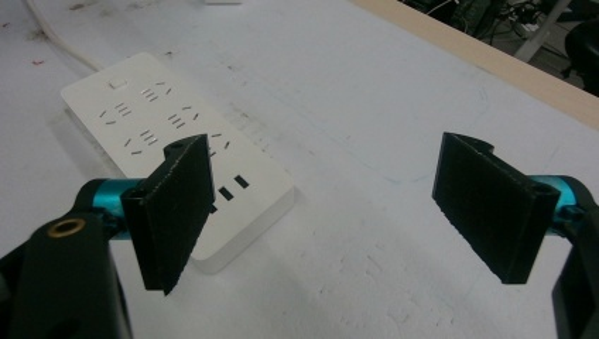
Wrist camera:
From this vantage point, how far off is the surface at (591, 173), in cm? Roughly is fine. 27 centimetres
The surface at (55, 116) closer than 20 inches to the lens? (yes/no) Yes
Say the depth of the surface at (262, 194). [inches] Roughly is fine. 8 inches
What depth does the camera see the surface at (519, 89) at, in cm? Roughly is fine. 33 centimetres
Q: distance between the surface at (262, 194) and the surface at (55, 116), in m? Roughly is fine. 0.23 metres
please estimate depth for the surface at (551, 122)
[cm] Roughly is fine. 30 centimetres
